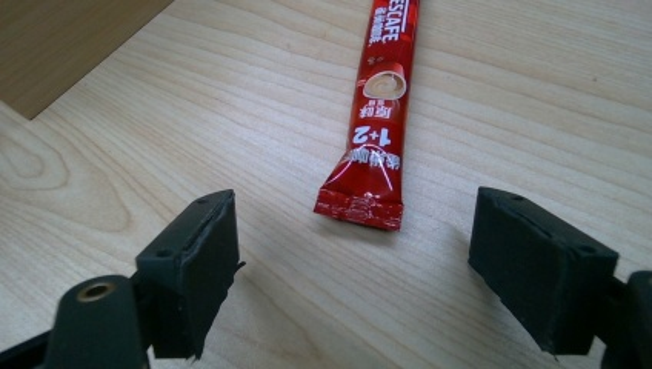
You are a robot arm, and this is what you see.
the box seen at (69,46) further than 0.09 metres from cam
yes

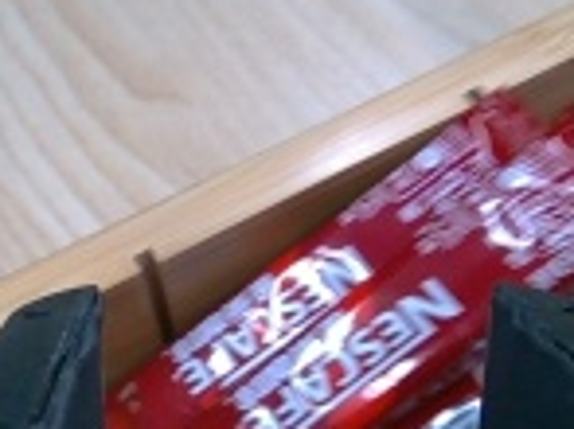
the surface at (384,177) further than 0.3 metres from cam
no

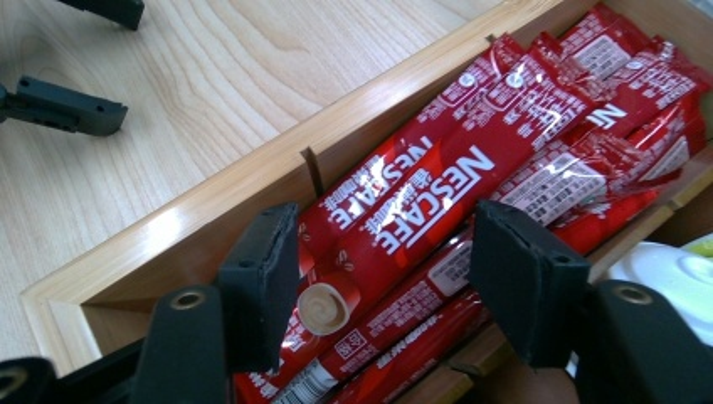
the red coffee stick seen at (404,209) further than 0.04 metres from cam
yes

